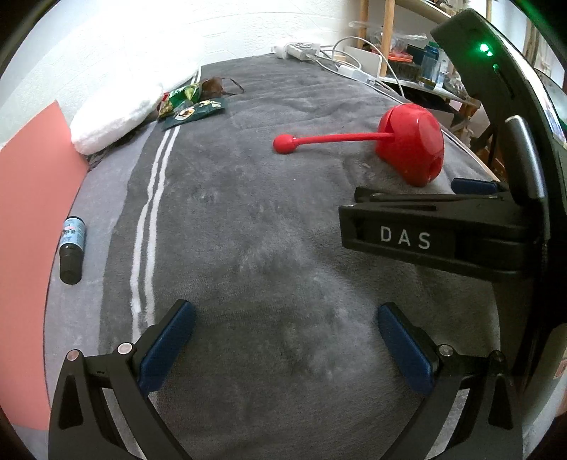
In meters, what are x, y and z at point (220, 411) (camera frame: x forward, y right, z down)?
(0.073, -0.029, 0.078)

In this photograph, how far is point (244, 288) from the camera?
10.6 cm

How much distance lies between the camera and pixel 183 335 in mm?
85

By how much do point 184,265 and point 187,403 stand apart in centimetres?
7.4

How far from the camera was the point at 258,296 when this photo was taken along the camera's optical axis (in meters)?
0.104

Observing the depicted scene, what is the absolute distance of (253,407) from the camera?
0.245ft

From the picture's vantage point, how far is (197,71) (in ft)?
1.153

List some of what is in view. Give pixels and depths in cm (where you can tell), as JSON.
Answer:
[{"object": "small dark bottle", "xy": [73, 249]}, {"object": "green packets", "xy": [191, 108], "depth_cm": 21.8}]

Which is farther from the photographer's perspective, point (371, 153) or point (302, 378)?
point (371, 153)

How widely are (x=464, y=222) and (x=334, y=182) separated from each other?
0.104 meters

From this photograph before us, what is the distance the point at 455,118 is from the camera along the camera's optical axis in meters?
0.528

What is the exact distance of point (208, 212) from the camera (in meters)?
0.133

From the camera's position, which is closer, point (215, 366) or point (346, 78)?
point (215, 366)

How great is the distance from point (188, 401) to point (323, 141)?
0.603 ft

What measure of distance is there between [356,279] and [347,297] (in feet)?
0.035

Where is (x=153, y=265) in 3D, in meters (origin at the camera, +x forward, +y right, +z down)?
(0.114, -0.079, 0.016)

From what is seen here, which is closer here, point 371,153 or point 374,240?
point 374,240

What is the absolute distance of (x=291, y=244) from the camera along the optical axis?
119 mm
